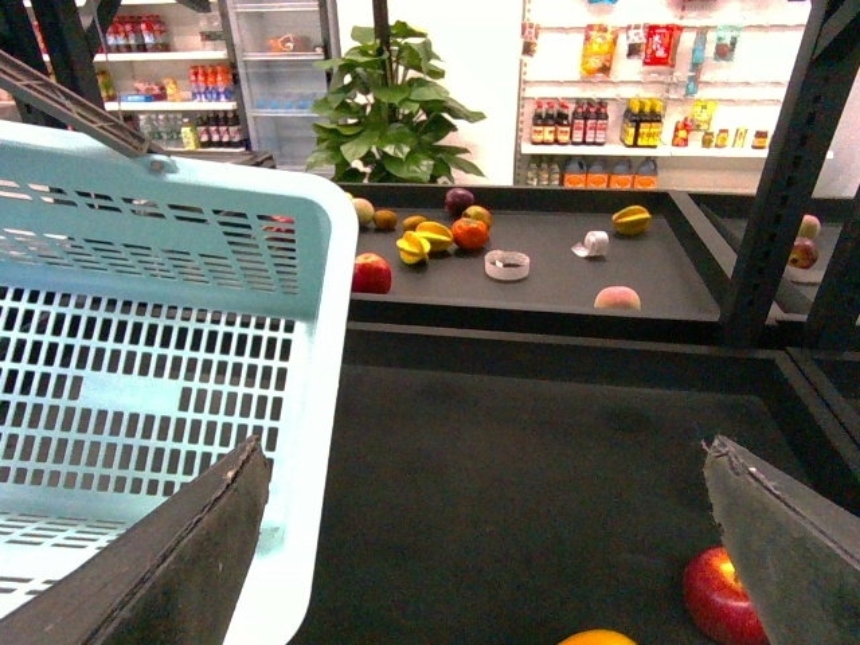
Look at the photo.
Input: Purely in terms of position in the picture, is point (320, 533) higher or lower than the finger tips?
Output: lower
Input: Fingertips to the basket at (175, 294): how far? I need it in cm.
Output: approx. 44.5 centimeters
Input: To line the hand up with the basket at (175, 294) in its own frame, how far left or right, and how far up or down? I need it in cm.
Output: left by 23.7 centimeters, then down by 14.2 centimeters
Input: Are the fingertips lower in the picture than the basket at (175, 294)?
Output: yes
